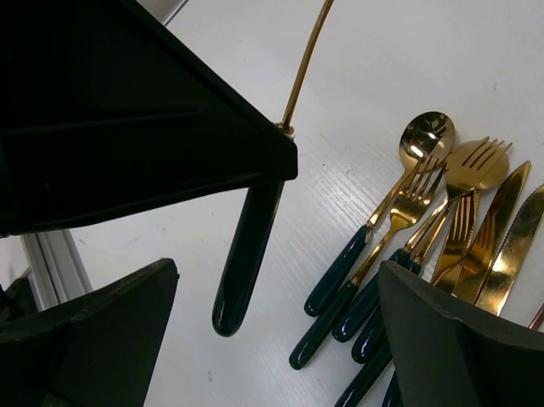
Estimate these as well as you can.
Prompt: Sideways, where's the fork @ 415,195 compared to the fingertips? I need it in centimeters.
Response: Should be 10.0 centimeters right.

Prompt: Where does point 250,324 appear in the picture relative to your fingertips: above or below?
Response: Point 250,324 appears below the fingertips in the picture.

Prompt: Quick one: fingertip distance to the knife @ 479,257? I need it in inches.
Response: Estimated at 6.6 inches.

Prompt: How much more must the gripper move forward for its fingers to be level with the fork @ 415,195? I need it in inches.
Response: I'd say 4.4 inches.

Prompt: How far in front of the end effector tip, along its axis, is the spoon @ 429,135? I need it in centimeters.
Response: 14.0 centimeters along the approach axis.

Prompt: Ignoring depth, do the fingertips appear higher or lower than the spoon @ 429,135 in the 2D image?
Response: In the 2D image, the fingertips appear lower than the spoon @ 429,135.

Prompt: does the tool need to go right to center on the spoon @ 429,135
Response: yes

